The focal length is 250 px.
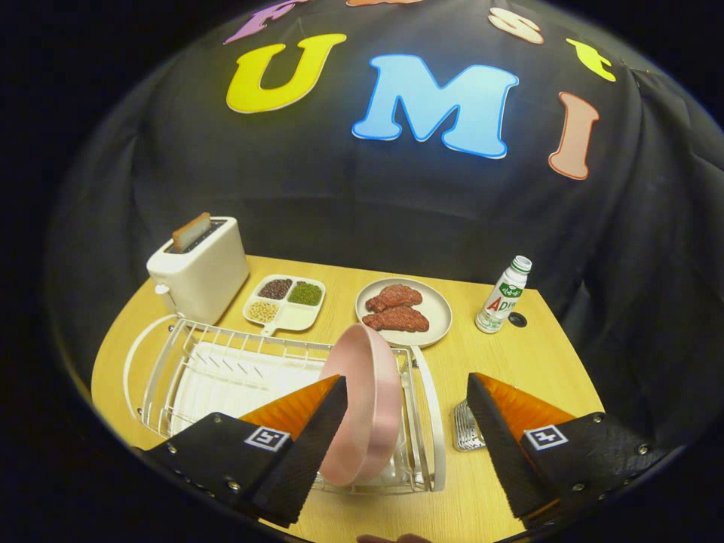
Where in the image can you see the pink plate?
[366, 407]

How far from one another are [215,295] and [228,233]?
0.484ft

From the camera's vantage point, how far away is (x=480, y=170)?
1.533ft

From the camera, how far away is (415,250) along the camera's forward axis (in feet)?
2.04

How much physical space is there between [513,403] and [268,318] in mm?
459

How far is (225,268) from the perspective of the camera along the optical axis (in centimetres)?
47.0

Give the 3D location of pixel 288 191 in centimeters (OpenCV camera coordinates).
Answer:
(-19.2, -22.8, 57.5)

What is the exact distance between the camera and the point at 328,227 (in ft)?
2.04

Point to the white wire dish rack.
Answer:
(237, 354)

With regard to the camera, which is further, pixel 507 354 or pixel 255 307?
pixel 255 307

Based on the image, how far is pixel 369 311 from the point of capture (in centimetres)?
50.7

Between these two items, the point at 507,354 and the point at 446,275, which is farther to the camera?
the point at 446,275

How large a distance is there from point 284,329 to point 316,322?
0.07m

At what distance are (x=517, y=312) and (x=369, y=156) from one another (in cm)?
56.7

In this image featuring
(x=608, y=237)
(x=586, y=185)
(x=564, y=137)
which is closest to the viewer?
(x=564, y=137)

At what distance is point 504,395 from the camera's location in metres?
0.10

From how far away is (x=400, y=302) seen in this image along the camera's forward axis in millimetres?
519

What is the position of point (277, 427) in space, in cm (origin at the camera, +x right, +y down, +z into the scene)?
(-4.2, 7.6, 8.3)

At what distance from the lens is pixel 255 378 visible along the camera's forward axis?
34.0 centimetres
